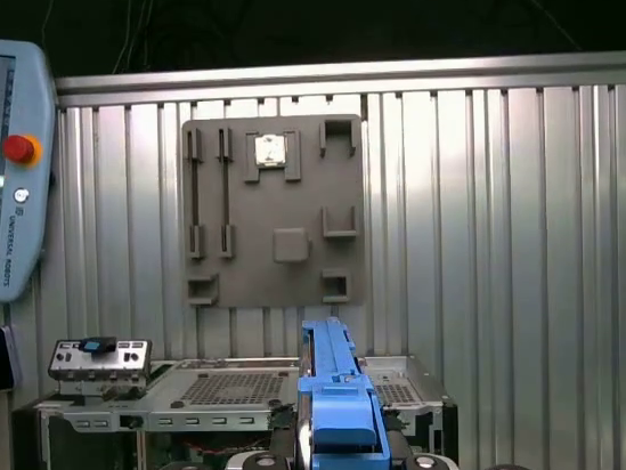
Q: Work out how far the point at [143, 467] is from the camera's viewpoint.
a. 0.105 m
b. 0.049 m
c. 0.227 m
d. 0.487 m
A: d.
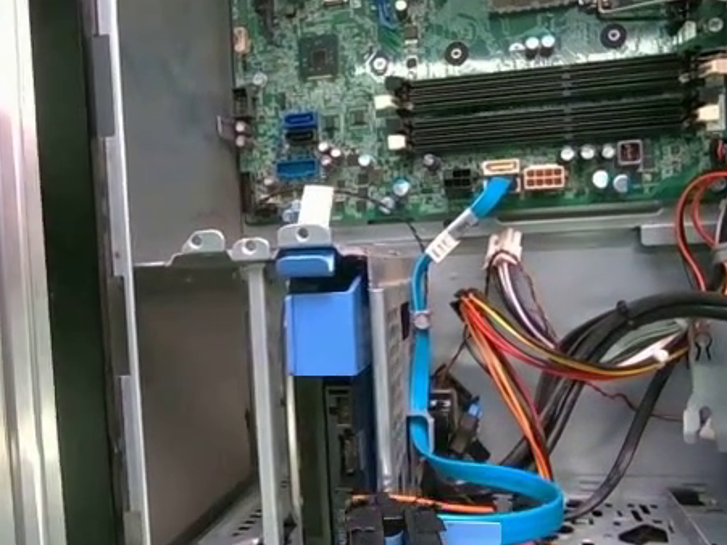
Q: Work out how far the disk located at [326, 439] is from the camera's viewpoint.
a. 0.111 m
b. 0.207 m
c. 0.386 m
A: b.
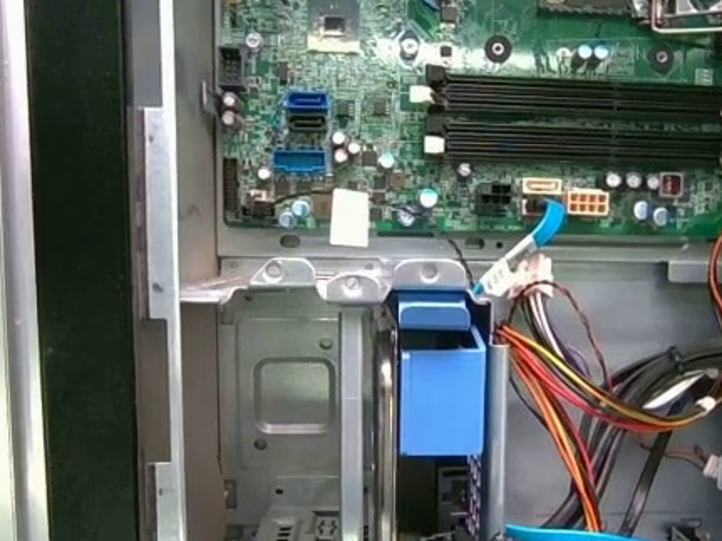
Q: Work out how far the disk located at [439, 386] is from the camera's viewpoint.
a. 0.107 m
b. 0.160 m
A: b.
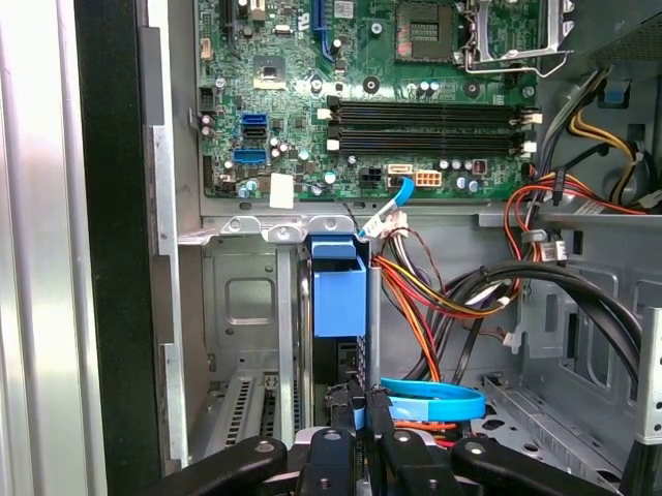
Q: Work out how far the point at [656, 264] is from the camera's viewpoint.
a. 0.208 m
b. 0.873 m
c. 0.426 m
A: a.
